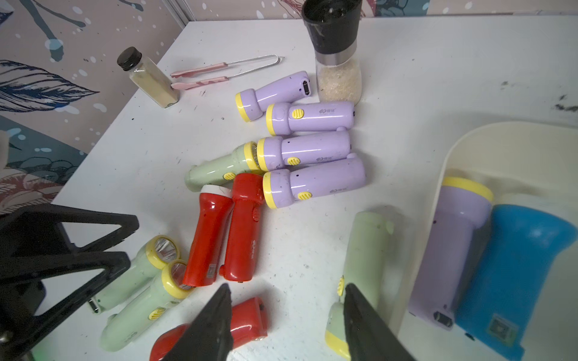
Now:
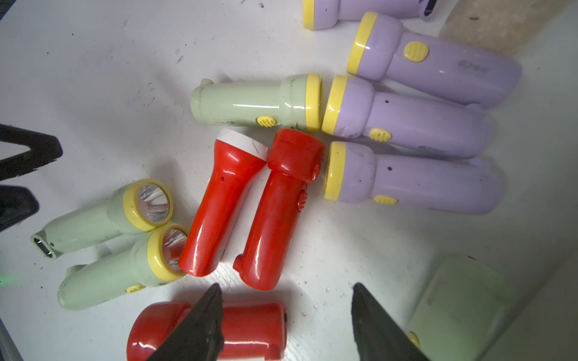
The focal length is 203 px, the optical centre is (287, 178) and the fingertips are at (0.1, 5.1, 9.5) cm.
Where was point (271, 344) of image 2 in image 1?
[253, 326]
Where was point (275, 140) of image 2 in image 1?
[233, 182]
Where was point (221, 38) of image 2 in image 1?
[201, 142]
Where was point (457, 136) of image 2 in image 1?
[331, 146]
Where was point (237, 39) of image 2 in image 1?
[211, 140]
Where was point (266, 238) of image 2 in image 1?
[237, 243]
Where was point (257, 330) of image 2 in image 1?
[242, 319]
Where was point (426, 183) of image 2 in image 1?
[319, 176]
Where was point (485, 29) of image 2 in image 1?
[328, 93]
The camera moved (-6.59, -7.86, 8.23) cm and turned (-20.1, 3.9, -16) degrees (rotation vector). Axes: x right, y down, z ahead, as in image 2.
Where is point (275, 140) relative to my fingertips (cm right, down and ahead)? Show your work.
In image 1: (233, 182)
Lens distortion: small
With the camera's turn undone = (233, 182) rotated by (20.1, -3.9, 16) degrees = (225, 89)
Shift in y = 89 - 140 = -51 px
Pixels from centre = 89 - 178 = -89 px
Depth = (focal length × move down - pixels from centre × move ahead) / shift = (203 × (-7.86) - (-89) × 8.23) / (-51) = (-1595.58 - (-732.47)) / (-51) = -863.11 / (-51) = 16.9 cm
Right of the camera ≈ -1.0 cm
Down from the camera ≈ -3.0 cm
From the fingertips = (right, down, depth) - fingertips = (-1.0, -3.0, 16.9) - (0.1, 5.1, 9.5) = (-1.1, -8.1, 7.4) cm
Would closing now pinch that exact spot? no
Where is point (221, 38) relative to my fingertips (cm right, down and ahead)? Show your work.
In image 1: (201, 142)
Lens distortion: small
With the camera's turn undone = (201, 142) rotated by (20.1, -3.9, 16) degrees = (196, 27)
Shift in x = 196 - 221 = -25 px
Pixels from centre = 196 - 287 = -91 px
Depth = (focal length × move right - pixels from centre × move ahead) / shift = (203 × (-6.59) - (-91) × 8.23) / (-25) = (-1337.77 - (-748.93)) / (-25) = -588.84 / (-25) = 23.6 cm
Right of the camera ≈ -7.7 cm
Down from the camera ≈ -15.3 cm
From the fingertips = (right, down, depth) - fingertips = (-7.7, -15.3, 23.6) - (0.1, 5.1, 9.5) = (-7.8, -20.4, 14.1) cm
Would closing now pinch that exact spot? no
